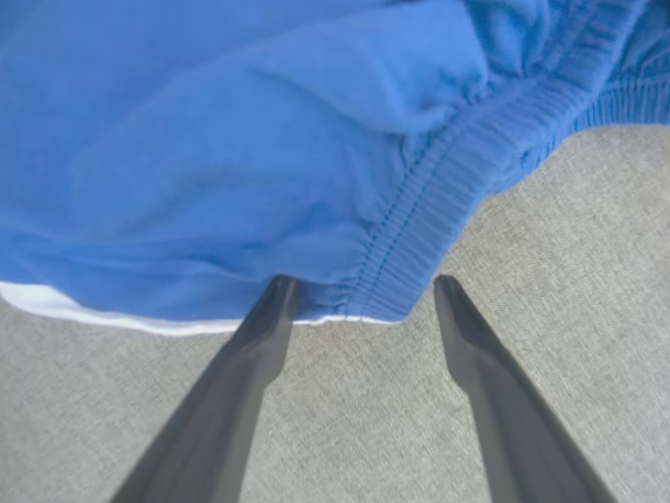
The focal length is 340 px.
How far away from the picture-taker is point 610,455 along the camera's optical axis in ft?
0.435

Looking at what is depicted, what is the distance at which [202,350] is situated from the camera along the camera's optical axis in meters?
0.138

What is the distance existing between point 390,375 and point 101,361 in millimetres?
116

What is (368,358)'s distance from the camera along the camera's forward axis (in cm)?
13.4

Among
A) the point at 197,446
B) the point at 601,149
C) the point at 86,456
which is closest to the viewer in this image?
the point at 197,446

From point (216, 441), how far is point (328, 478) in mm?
96

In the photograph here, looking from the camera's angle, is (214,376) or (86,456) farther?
(86,456)

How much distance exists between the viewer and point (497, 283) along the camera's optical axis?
0.130 metres

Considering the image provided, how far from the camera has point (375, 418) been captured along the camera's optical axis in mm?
136

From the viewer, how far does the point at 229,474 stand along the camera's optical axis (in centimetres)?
6.6

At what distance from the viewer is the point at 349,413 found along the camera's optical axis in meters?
0.137

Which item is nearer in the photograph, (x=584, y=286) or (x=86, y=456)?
(x=584, y=286)

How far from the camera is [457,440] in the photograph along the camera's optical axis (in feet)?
0.443

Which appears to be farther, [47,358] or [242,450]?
[47,358]

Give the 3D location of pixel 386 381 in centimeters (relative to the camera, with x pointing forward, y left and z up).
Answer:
(13.5, -2.0, -5.0)

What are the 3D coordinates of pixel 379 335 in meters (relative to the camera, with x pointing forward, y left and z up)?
(0.133, -0.017, -0.032)

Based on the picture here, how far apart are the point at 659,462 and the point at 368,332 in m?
0.136

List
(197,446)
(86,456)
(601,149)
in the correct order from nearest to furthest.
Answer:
(197,446), (601,149), (86,456)

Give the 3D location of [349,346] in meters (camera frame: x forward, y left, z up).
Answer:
(0.134, -0.006, -0.037)

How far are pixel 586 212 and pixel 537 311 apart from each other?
0.042 metres

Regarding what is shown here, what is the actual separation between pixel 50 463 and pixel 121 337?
2.94 inches

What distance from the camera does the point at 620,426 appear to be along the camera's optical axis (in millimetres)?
132

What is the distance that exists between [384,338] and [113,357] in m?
0.108
